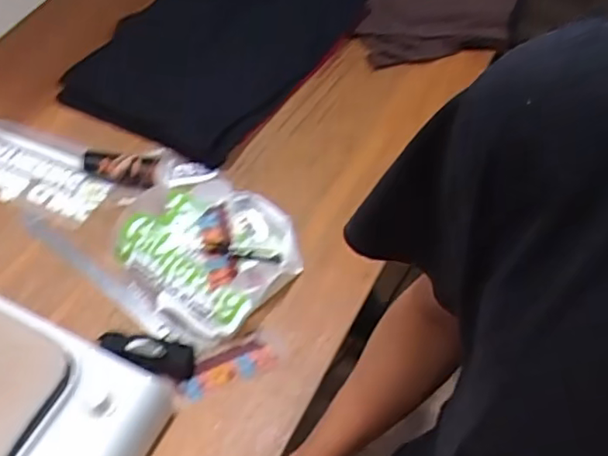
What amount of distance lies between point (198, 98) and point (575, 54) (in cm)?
111.1

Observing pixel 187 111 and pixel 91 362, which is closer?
pixel 91 362

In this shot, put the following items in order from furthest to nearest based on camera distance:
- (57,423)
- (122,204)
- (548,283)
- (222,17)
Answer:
(222,17) > (122,204) > (57,423) > (548,283)

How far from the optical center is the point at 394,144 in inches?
42.08

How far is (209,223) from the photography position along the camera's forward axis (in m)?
0.910

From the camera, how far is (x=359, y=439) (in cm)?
58.3

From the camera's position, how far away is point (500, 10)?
4.393ft

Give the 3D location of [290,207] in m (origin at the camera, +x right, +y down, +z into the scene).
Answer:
(-0.023, -0.034, 1.015)

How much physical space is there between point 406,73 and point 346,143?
8.42 inches

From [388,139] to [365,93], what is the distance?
0.113 meters

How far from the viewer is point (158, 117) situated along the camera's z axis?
1348mm

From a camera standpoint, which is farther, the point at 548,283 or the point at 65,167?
the point at 65,167

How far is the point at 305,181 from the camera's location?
103.4 cm

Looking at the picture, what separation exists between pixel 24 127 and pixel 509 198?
3.293ft

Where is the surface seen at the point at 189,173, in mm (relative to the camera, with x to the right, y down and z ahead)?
(-191, -91, 1021)

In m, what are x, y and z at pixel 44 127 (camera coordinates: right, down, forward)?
(-0.463, -0.179, 1.087)

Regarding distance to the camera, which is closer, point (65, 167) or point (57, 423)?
point (57, 423)

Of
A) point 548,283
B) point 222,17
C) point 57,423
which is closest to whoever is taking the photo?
point 548,283

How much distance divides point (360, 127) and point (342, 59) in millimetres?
172

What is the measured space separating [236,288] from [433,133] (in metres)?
0.539

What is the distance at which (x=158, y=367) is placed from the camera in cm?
79.7

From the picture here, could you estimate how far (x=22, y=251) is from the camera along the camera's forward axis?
93.3 cm

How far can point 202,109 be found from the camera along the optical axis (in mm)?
1342
